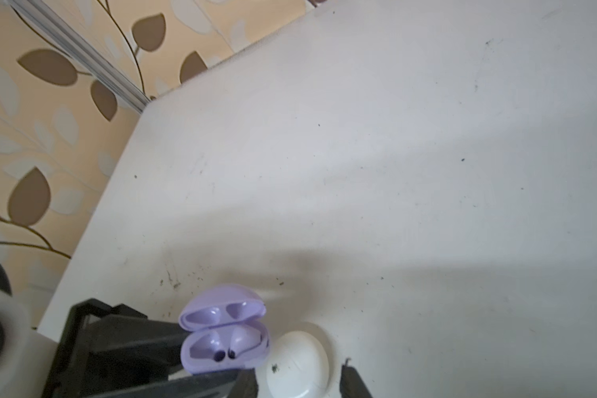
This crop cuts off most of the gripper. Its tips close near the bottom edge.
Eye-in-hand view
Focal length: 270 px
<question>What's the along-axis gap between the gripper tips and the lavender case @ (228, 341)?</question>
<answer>5.4 cm</answer>
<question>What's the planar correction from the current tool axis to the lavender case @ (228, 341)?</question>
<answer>left 4.0 cm, then down 3.9 cm</answer>
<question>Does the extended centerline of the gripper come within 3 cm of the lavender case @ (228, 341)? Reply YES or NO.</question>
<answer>NO</answer>
